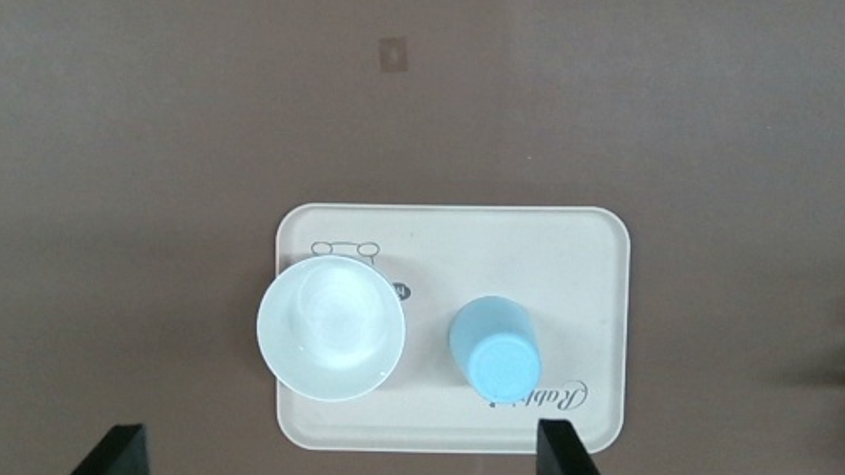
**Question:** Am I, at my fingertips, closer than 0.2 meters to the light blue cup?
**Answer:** no

